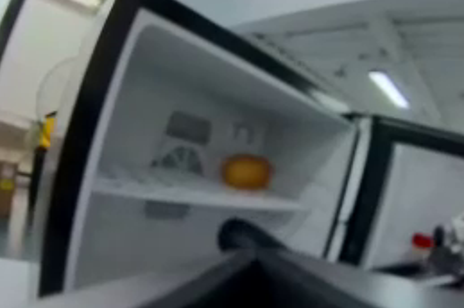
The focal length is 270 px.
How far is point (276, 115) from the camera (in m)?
0.504
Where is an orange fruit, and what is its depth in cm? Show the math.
Pixel: (246, 171)
Opposite edges: (221, 172), (271, 172)
Span in pixels = 271 − 221 = 50 px
True span ≈ 8.7 cm
Depth = focal length × true span ÷ span in pixels = 270 × 8.7 ÷ 50 = 47.0 cm
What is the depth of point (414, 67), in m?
2.834
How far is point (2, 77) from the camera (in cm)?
213.1
